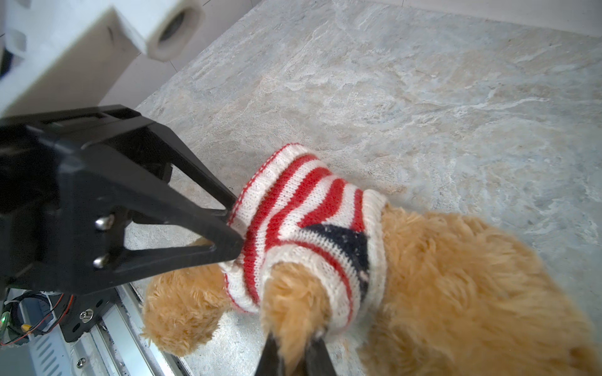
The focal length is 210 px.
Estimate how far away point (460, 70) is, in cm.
35.0
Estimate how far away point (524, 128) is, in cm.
28.6
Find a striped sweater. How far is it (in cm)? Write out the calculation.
Pixel: (304, 218)
Edge pixels: (230, 216), (384, 258)
Size in pixels = sqrt((384 - 230)**2 + (258 - 216)**2) = 160 px
Actual size ~ 9.4 cm
Distance = focal length * actual size / size in pixels = 210 * 9.4 / 160 = 12.3 cm
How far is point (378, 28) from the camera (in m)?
0.440
